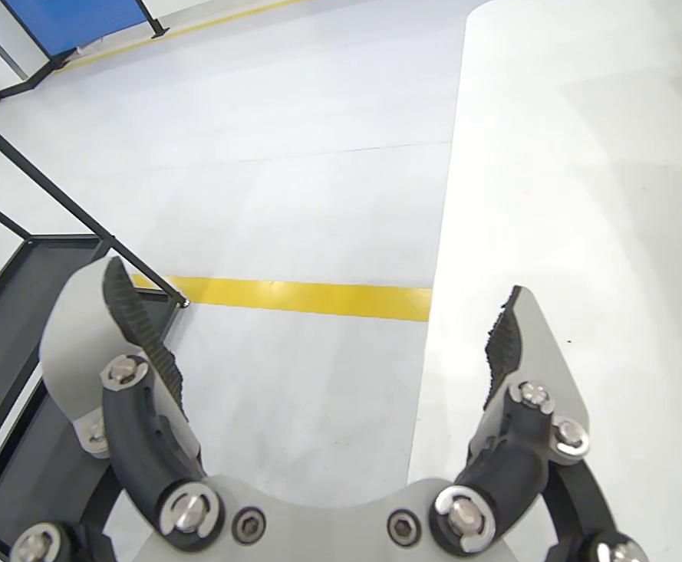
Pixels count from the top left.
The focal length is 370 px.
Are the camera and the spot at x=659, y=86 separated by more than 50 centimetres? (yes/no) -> no
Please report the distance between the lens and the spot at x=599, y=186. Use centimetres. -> 21.5 centimetres or so.
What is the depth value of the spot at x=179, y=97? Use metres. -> The camera is 2.048 metres from the spot at x=179, y=97.
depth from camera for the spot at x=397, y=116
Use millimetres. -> Its depth is about 1412 millimetres.
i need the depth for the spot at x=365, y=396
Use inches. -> About 34.9 inches.
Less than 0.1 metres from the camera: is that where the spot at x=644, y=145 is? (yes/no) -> no
